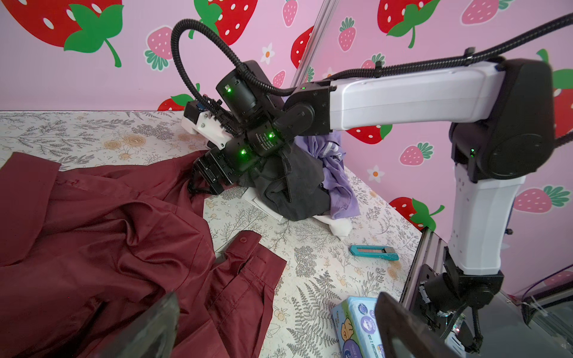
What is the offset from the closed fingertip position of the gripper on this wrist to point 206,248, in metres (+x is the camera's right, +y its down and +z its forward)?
(-0.091, 0.022, 0.159)

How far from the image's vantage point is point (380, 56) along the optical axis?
632 mm

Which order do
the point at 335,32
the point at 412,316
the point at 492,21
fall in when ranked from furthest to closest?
the point at 335,32 → the point at 492,21 → the point at 412,316

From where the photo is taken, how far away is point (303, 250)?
41.0 centimetres

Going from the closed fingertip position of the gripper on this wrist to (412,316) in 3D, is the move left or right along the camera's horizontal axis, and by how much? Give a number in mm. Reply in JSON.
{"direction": "right", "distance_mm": 49}

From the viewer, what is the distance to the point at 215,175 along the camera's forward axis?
316mm

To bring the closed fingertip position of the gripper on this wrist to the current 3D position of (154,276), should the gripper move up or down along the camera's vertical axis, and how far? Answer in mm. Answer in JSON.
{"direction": "down", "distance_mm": 39}

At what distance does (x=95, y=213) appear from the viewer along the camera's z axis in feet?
0.70

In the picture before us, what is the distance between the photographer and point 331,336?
0.32 meters

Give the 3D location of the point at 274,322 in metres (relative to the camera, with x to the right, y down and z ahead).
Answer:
(-0.007, 0.192, 0.303)

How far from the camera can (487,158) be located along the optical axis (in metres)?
0.24

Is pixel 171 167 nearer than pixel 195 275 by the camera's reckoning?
No

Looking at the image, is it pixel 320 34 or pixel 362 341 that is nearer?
pixel 362 341

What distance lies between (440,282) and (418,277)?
76 millimetres

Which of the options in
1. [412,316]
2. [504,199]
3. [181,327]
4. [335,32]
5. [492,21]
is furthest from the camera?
[335,32]

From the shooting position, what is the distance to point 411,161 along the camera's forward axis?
2.128 feet

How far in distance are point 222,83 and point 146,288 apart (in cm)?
24.3

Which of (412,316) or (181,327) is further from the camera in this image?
(181,327)

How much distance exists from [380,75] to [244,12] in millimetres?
522

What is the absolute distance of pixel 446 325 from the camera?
0.39 metres

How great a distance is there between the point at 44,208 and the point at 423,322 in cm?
29.7

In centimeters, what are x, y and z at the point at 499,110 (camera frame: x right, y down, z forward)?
(23.6, -7.6, 21.4)

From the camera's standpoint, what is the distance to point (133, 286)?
209 millimetres

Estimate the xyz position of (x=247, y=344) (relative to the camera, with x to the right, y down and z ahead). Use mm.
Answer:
(-41, 196, 266)

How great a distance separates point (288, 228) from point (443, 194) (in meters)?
0.52

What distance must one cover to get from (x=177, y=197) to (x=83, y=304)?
172 millimetres

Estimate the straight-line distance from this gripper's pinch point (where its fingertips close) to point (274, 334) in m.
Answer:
0.25
